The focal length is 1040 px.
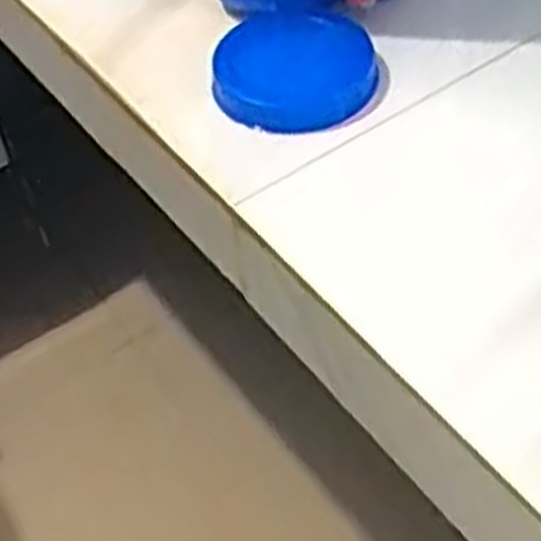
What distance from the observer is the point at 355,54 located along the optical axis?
76.0 centimetres

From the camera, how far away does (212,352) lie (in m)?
1.730

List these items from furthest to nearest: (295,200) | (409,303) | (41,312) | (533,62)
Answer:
(41,312) → (533,62) → (295,200) → (409,303)

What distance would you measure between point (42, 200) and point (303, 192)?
0.917 metres

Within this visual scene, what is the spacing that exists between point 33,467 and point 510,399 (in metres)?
1.260

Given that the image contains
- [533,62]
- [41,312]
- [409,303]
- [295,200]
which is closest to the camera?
[409,303]

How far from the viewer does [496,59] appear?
2.524ft

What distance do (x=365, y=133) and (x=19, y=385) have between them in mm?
1114

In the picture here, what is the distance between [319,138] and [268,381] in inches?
40.17

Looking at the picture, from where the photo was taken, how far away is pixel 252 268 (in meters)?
0.720

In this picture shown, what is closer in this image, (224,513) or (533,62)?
(533,62)

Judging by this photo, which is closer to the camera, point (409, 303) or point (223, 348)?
point (409, 303)

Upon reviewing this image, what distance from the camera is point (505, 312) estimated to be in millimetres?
607

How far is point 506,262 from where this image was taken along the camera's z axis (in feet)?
2.062

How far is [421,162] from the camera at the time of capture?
0.692m

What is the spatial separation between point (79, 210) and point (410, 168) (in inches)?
38.10

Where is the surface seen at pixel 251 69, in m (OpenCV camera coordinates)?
(-0.014, -0.151, 0.770)

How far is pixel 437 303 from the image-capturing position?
0.623 meters

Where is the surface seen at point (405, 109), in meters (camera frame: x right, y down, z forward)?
(0.096, -0.115, 0.734)

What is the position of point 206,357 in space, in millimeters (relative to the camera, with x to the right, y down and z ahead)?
(-106, 142, 1735)

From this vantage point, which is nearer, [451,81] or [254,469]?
[451,81]

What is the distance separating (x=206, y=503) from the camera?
5.704 ft

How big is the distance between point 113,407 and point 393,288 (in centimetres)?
116.3
